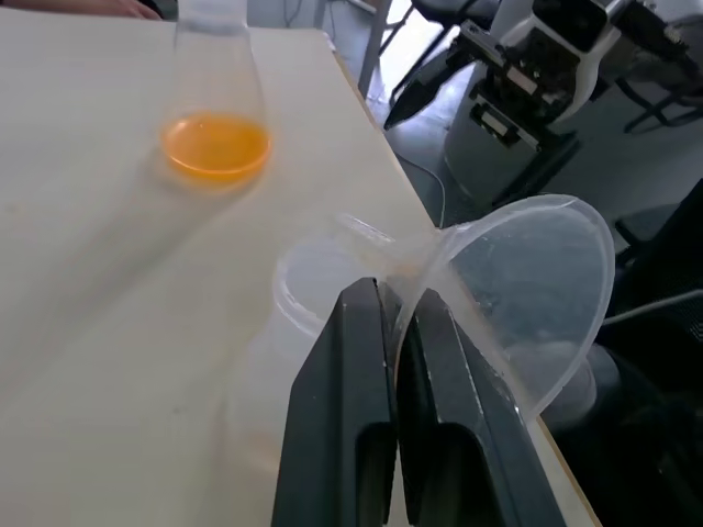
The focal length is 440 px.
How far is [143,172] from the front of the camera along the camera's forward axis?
14.07 inches

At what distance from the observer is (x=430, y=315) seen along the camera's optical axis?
0.073m

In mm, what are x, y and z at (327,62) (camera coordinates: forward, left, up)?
(547, 28, 261)

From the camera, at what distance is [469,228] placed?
0.271 feet

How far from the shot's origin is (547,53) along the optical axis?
0.788 ft

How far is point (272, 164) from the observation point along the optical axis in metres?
0.395

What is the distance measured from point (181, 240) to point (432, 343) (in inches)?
11.42

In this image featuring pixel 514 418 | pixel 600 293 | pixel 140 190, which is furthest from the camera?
pixel 140 190

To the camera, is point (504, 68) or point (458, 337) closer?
point (458, 337)

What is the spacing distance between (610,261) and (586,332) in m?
0.023

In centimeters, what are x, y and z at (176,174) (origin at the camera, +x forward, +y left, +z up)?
(36.4, 14.6, 7.9)

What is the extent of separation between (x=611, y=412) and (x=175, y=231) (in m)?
0.450

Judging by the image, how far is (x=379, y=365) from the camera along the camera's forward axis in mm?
63

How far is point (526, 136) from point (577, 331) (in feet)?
0.572

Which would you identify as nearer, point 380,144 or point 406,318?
point 406,318

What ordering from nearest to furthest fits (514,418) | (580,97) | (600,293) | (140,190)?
(514,418) < (600,293) < (580,97) < (140,190)

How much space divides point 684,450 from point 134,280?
1.538ft

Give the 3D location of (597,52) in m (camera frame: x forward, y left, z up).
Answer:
(0.234, -0.136, 0.119)

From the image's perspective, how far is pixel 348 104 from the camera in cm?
49.1

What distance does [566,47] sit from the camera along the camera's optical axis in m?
0.236

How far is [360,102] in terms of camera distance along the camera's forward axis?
0.498m

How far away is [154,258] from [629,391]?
0.464 m
